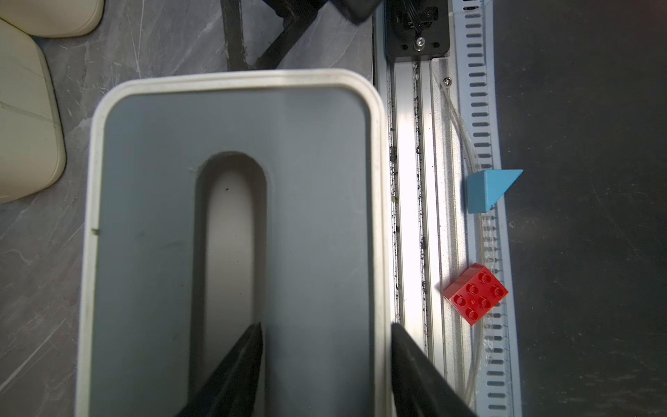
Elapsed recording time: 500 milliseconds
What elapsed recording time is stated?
The stated elapsed recording time is 500 milliseconds.
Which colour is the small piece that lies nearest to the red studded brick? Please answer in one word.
Blue
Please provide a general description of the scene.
A grey, round-cornered object with a pale rim and a long recess occupies much of the view, with dark gripper fingers at the bottom edge. To its right are a metal rail and a slotted strip, with small blue and red toy-like pieces. A grey marbled surface is visible on the left, and a dark surface lies on the far right.
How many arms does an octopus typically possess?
An octopus typically possesses eight arms.
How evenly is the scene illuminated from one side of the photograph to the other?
The illumination is uneven, as the right side of the photograph is considerably darker than the middle.
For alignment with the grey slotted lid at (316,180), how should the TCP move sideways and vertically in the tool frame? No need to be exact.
left 0 cm, up 6 cm
